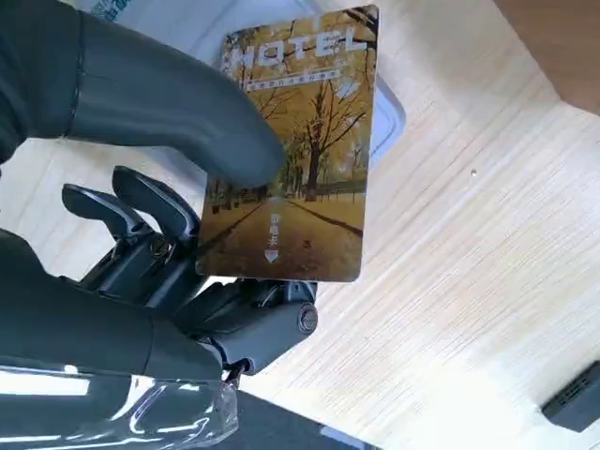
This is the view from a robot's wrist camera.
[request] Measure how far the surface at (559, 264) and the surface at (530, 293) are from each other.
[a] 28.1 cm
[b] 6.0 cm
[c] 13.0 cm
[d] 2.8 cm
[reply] [d]
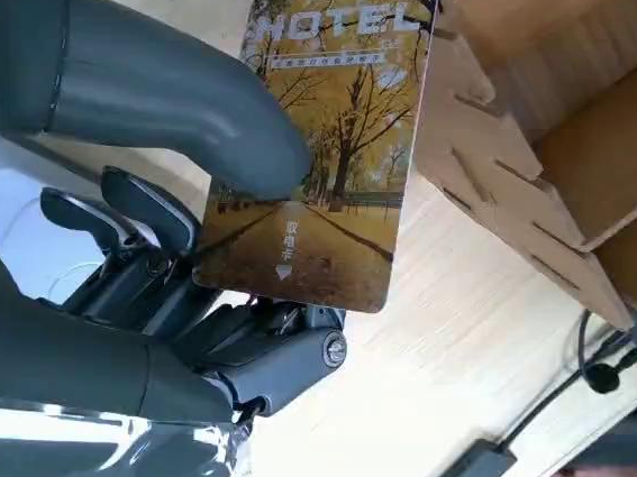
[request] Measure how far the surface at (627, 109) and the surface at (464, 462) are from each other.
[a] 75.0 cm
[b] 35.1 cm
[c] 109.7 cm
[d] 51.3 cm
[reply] [b]
